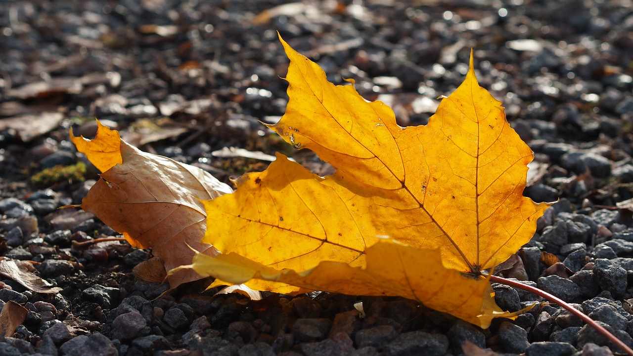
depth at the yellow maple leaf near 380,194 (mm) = 263
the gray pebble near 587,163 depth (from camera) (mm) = 374
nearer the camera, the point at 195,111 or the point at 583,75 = point at 195,111
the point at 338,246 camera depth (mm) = 261
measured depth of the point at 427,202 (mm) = 263
